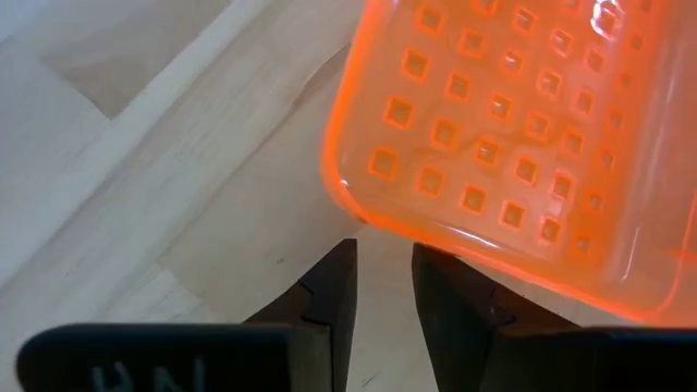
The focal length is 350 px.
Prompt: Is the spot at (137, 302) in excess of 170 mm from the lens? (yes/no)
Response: No.

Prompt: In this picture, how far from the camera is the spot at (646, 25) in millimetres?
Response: 142 mm.

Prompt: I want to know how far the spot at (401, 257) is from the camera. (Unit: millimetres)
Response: 130 mm.

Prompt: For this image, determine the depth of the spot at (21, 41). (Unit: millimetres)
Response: 125 mm.

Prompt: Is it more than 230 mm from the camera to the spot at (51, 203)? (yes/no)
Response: No.

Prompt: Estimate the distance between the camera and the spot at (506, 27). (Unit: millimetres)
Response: 128 mm.

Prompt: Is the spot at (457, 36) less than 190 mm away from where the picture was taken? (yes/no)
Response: Yes.

